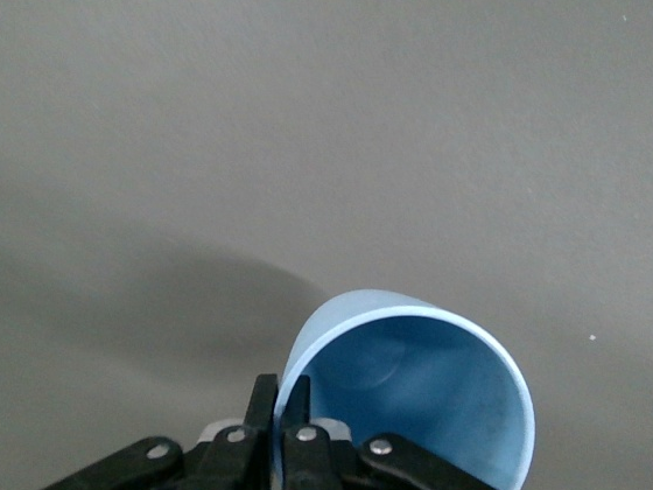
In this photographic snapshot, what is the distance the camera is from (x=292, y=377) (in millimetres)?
136

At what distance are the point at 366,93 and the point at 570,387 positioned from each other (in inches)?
9.65

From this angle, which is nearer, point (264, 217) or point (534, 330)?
point (264, 217)

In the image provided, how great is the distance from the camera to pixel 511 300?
0.303 m

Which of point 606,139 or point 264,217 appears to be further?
point 606,139

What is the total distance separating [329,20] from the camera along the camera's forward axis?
10.29 inches

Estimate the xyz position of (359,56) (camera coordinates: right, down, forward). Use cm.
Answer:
(1.9, -11.1, 26.7)

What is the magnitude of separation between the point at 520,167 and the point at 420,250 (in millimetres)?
82

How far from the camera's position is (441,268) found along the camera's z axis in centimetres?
29.3

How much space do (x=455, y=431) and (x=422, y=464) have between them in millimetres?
80

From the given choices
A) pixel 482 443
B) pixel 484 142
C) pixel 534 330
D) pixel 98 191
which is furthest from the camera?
pixel 534 330

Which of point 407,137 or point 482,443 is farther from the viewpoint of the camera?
point 407,137

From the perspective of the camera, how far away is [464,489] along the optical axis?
0.314 ft

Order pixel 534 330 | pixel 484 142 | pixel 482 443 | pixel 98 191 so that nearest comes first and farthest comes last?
pixel 482 443 → pixel 98 191 → pixel 484 142 → pixel 534 330

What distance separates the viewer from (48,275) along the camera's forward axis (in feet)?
0.858

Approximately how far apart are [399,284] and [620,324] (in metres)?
0.162

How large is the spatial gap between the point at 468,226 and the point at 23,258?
27.1 cm

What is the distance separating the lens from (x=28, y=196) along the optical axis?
254 millimetres

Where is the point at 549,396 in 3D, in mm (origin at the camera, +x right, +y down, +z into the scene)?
(156, 106, 317)

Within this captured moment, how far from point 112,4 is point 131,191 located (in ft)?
0.338

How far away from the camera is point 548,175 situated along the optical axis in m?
0.293

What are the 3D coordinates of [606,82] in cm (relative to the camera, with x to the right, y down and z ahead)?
(17.6, -10.2, 28.8)

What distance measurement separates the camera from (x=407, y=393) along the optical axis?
0.214 meters
